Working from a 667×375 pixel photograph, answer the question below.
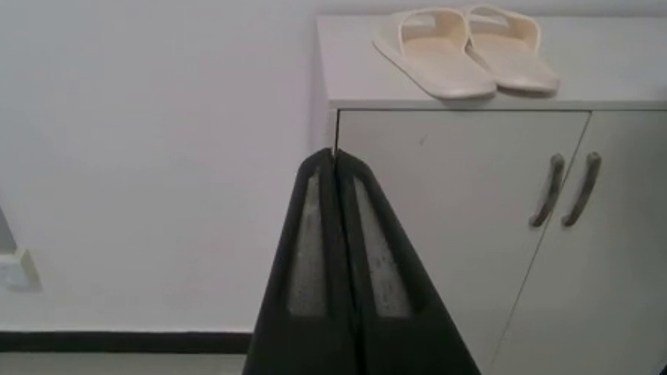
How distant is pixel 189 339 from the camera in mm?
807

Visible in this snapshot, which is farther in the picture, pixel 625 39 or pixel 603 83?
pixel 625 39

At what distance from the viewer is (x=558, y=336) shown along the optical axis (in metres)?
0.555

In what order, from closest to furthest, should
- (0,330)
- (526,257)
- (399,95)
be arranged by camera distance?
(399,95) < (526,257) < (0,330)

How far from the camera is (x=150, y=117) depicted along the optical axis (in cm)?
58.5

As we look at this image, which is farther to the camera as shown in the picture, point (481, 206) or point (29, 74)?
point (29, 74)

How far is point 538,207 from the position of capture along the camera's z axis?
43.8 centimetres

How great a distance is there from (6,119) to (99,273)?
27.0 cm

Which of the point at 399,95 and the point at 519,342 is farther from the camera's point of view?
the point at 519,342

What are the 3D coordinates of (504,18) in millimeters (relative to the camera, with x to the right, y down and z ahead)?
(149, -149, 441)

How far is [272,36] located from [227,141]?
146 millimetres

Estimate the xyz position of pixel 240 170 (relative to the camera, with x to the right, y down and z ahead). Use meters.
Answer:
(-0.125, -0.023, 0.641)

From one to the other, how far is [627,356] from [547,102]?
379 mm

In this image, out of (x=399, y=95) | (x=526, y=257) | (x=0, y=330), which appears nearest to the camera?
(x=399, y=95)

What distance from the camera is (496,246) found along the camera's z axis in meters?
0.463

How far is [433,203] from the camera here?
16.66 inches

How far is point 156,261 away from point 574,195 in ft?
1.843

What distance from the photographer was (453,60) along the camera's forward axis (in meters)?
0.399

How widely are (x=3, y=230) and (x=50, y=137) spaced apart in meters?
0.180

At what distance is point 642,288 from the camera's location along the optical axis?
519 mm

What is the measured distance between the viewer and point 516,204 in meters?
0.436

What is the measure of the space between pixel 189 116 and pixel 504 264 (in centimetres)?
39.4

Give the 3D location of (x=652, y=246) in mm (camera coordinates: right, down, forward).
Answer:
(303, 56, 486)
